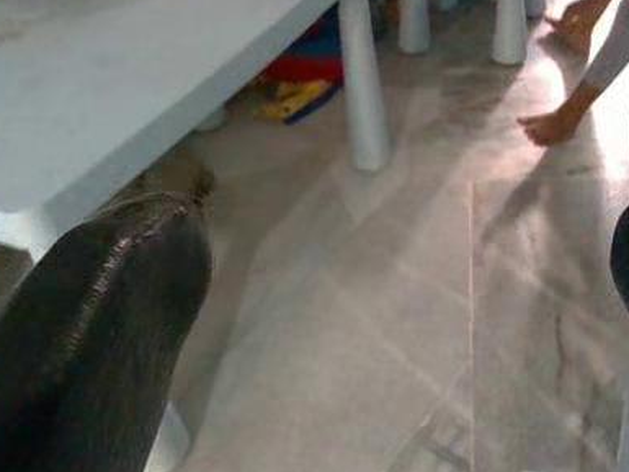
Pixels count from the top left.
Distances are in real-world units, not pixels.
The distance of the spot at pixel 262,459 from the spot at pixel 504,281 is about 41.3cm.
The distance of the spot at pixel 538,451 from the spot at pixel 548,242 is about 33.1cm.
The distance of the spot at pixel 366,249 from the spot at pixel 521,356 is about 29.4cm.
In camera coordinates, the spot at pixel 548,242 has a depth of 99.5cm.
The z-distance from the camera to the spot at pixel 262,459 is 84.7cm.
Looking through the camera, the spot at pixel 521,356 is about 87.5cm away.
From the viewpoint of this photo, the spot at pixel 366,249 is 104.7cm away.
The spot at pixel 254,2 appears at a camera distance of 83.9cm.
